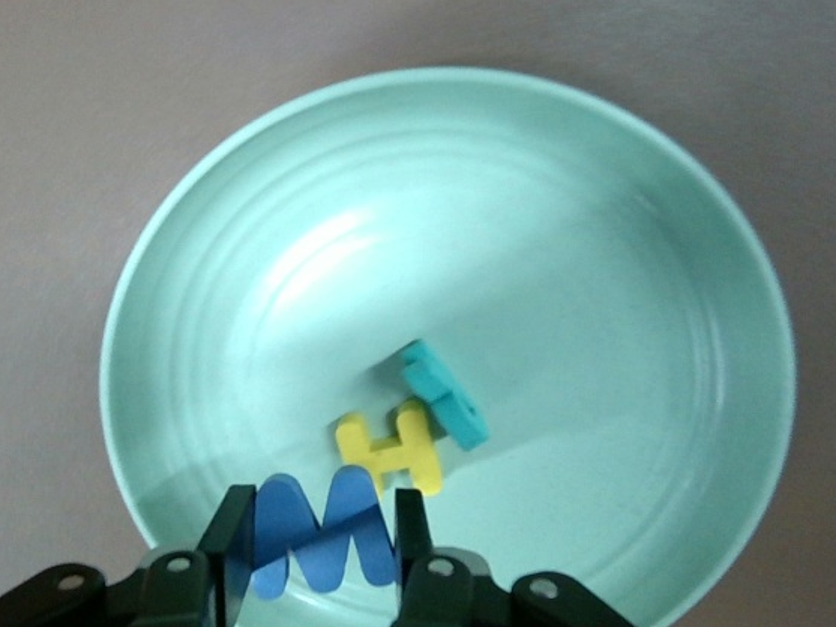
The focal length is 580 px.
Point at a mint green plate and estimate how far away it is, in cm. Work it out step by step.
Location: (497, 216)
Edge pixels: (125, 271), (793, 391)
Size in the image = sqrt((793 - 125)^2 + (391 - 271)^2) = 679 px
Real size: about 18.8 cm
Depth = focal length * real size / size in the image = 580 * 18.8 / 679 = 16.1 cm
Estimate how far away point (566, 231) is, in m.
0.170
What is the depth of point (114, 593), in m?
0.115
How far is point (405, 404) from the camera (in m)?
0.192
